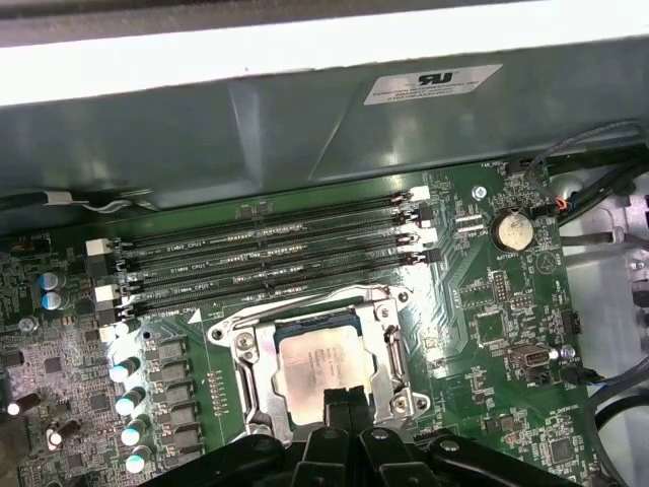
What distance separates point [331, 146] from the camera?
Maybe 138 millimeters.
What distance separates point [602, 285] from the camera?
Maybe 241 millimeters.
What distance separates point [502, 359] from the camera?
Maybe 214 millimeters.
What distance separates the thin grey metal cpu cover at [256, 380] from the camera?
Maybe 190 millimeters.
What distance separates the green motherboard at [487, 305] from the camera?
Maybe 214 millimeters.
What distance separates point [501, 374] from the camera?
Maybe 214 millimeters.
